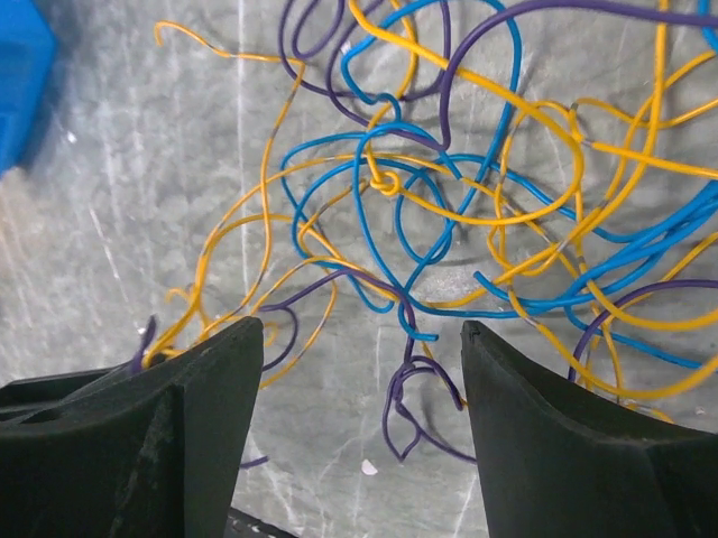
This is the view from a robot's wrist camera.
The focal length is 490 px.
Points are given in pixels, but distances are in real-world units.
Work out how far the spot at (307, 392) is from the spot at (202, 132). Roughly is fine.
=> 13 centimeters
quick q: the spot at (202, 132) farther from cam than the spot at (353, 128)? (Y/N)
=> Y
Find out if the spot at (458, 22) is farther than 20 centimeters from the camera
(Y/N)
=> N
How far are the spot at (237, 346) and the spot at (353, 128) from each other? Roughly is fine.
=> 9 centimeters
The spot at (237, 346) vs the spot at (178, 454): how much deeper into the scene is the first? Roughly is fine.
=> 3 centimeters
camera to the spot at (259, 83) distance pls
Roughly is fine.
=> 18 centimeters
What is the distance between the spot at (259, 83) and the spot at (458, 22), measured point to point? Roughly is fine.
=> 8 centimeters
